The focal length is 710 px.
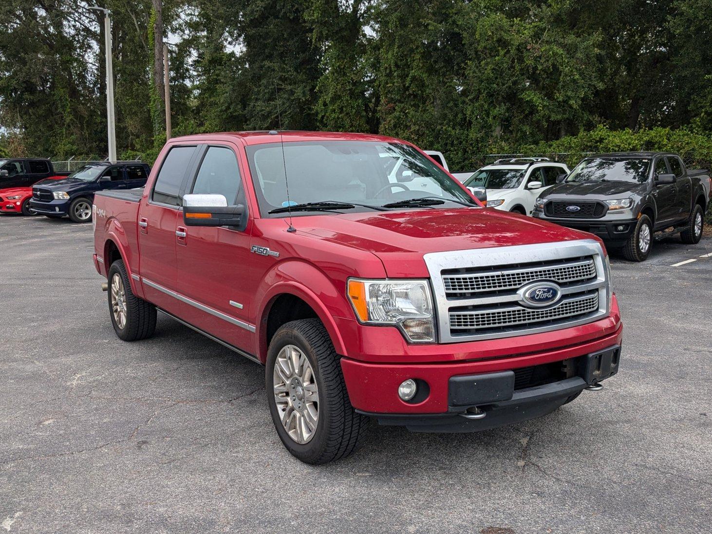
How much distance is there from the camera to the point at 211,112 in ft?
125

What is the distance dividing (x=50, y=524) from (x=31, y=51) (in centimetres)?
4821

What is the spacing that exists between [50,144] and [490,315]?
52278 millimetres

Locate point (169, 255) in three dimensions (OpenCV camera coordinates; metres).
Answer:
(-1.50, -0.09, 5.73)

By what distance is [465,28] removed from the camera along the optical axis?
23.2 metres

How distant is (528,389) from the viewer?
3.74 meters

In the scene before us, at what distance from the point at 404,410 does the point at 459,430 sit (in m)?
0.32

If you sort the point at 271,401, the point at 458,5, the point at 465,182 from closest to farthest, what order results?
the point at 271,401 → the point at 465,182 → the point at 458,5

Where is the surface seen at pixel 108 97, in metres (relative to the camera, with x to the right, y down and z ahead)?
(-9.34, -6.39, 26.98)

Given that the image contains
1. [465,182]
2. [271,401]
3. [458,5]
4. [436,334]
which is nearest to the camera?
[436,334]

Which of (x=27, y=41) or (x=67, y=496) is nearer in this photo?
(x=67, y=496)

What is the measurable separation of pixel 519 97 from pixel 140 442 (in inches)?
810

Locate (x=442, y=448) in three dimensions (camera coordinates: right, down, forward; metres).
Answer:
(0.52, 1.10, 4.29)

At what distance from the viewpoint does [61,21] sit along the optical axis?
46.9 meters

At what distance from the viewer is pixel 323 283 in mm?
3822

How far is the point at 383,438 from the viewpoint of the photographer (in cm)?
444

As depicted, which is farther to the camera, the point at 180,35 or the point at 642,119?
the point at 180,35

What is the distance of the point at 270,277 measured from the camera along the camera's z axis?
14.1 ft

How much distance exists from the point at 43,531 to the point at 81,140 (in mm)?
51390

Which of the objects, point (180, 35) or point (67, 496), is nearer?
point (67, 496)

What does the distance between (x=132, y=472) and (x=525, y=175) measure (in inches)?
540

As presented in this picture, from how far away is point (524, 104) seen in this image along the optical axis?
76.9 ft

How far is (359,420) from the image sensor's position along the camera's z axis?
3864mm
